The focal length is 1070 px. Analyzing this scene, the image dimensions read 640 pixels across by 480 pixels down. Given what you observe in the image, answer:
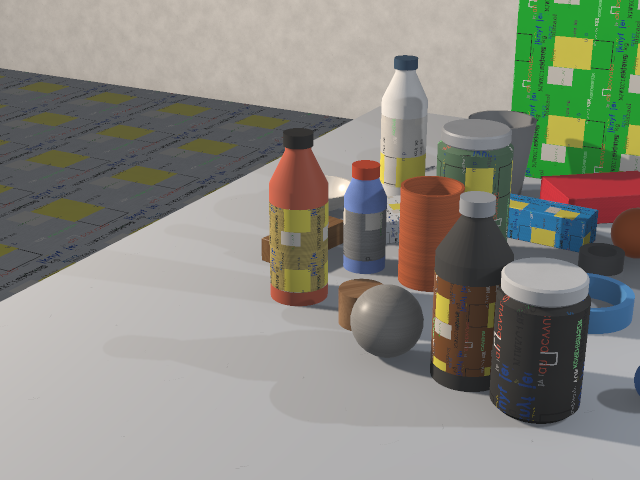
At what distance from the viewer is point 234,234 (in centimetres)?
125.9

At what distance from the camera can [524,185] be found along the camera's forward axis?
1425 millimetres

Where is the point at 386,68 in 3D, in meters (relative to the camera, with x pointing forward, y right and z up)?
(3.901, 0.243, 0.627)

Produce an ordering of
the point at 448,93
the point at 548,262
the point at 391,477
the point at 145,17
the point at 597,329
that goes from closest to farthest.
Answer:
the point at 391,477
the point at 548,262
the point at 597,329
the point at 448,93
the point at 145,17

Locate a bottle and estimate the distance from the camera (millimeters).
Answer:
[365,220], 1129 millimeters

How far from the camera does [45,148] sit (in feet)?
12.09

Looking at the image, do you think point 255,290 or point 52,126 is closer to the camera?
point 255,290

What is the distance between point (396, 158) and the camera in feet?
4.45

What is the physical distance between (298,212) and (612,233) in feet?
1.23

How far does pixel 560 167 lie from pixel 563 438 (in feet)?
2.12

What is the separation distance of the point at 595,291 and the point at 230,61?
3.27 meters

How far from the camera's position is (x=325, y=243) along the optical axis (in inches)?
42.13

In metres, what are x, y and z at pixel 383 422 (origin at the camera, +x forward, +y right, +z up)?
(0.874, 0.052, -0.150)

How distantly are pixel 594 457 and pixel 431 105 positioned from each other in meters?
3.11

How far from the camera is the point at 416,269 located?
3.627 ft

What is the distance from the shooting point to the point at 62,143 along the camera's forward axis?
373.9 centimetres

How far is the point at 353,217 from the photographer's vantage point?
3.715 feet

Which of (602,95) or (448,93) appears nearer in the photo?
(602,95)
